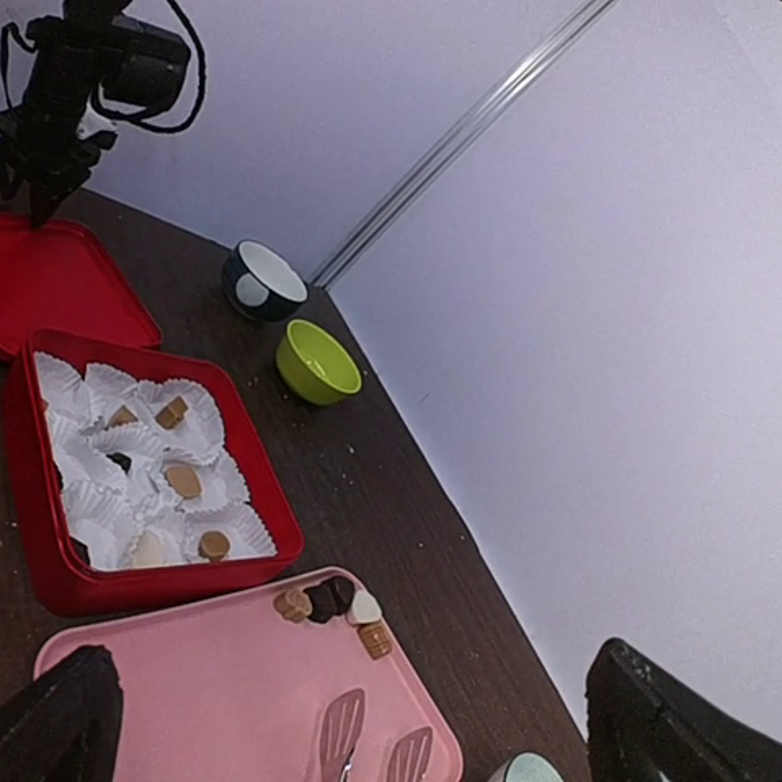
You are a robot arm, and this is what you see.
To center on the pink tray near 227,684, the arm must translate left.
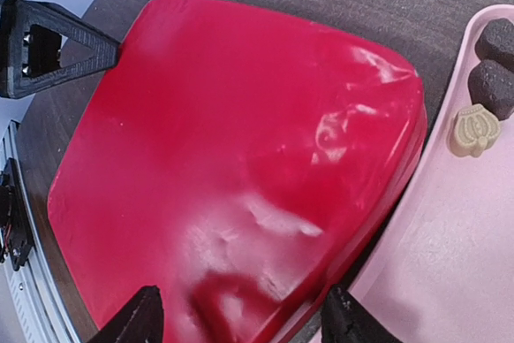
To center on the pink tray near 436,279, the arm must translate right.
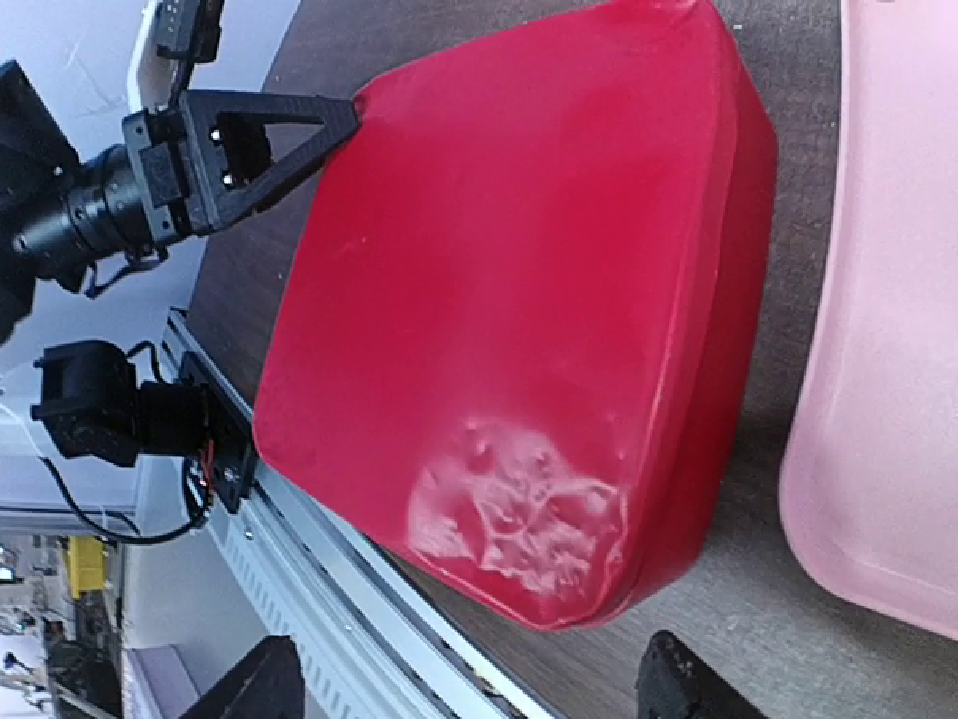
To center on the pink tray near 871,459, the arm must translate right.
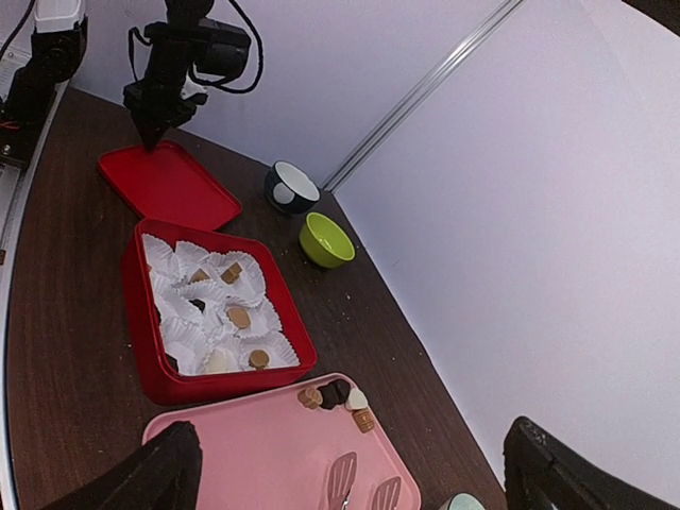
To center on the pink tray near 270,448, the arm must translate left.
